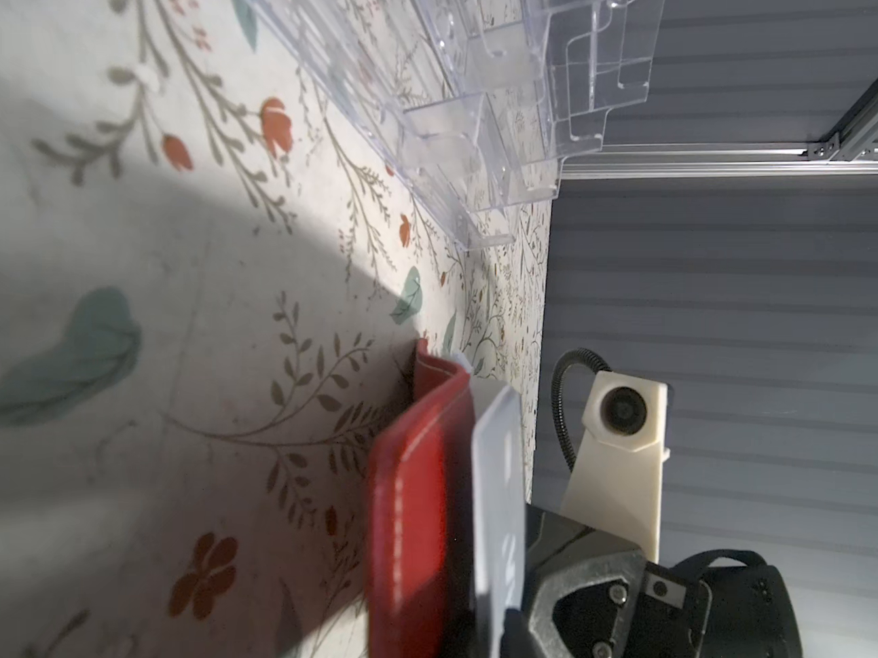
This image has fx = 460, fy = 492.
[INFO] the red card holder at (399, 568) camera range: 70 mm
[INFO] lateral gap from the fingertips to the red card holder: 14 mm left
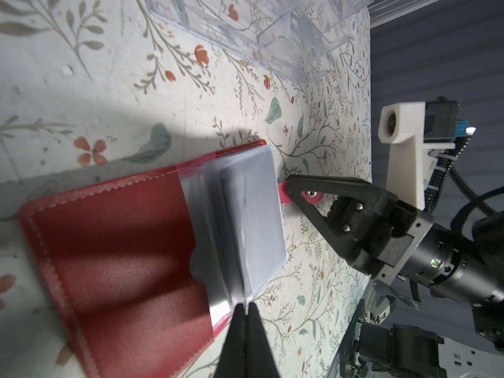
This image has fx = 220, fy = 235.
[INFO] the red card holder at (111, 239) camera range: 88 mm
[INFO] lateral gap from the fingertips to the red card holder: 55 mm left
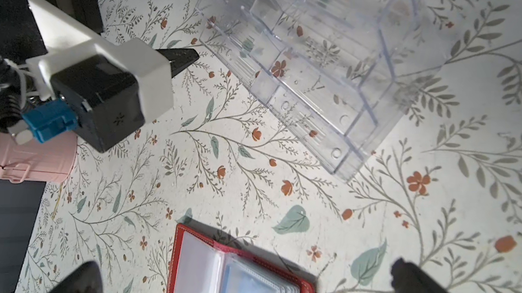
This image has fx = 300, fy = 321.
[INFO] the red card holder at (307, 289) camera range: 211 mm
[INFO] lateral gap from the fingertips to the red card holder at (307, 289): 38 mm right
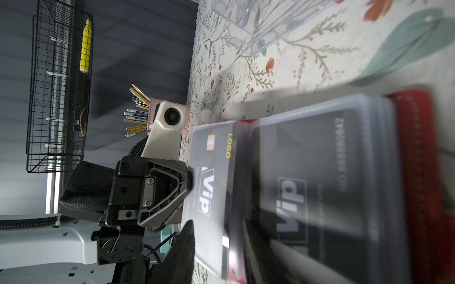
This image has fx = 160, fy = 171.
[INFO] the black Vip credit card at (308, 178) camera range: 66 mm
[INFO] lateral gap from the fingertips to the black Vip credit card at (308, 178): 36 mm right
